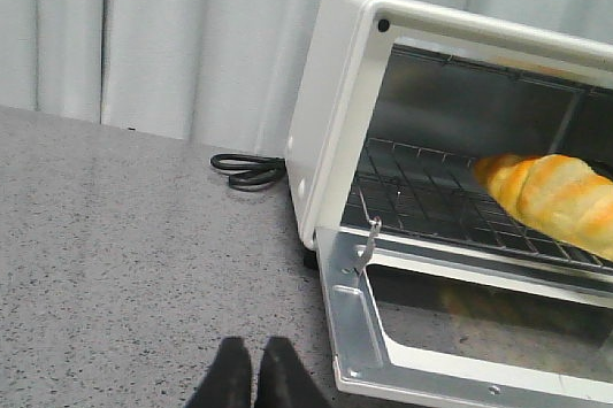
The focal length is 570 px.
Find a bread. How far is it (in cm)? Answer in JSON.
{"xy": [552, 193], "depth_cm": 39.2}
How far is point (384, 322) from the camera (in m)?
0.393
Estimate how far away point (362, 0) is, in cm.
36.0
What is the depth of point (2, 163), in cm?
50.7
